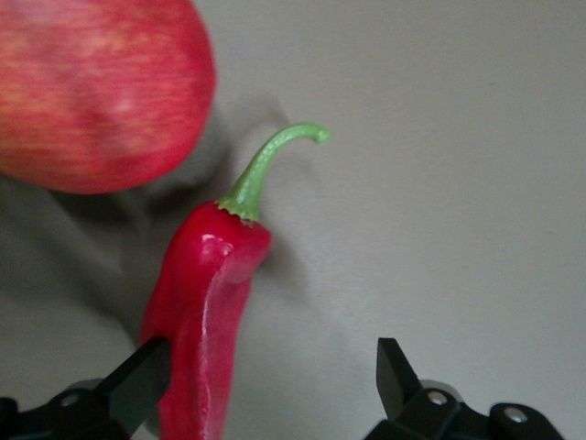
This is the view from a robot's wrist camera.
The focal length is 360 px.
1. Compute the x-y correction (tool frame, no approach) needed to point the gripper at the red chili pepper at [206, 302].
Shift it 2.2 centimetres to the left and 3.6 centimetres up.
